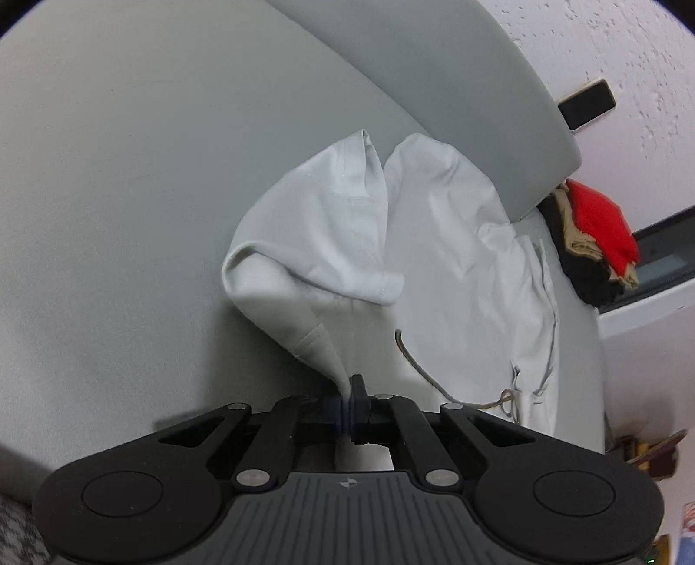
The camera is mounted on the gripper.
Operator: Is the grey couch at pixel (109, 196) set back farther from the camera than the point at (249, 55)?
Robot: No.
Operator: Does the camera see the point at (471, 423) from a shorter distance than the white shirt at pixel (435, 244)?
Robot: Yes.
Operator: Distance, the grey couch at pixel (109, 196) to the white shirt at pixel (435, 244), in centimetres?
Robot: 28.3 centimetres or so.
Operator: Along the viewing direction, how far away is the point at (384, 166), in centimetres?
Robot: The point at (384, 166) sits about 30.6 centimetres away.
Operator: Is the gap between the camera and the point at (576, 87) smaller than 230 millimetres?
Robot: No.
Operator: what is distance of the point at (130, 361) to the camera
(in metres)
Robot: Looks like 0.110 metres.
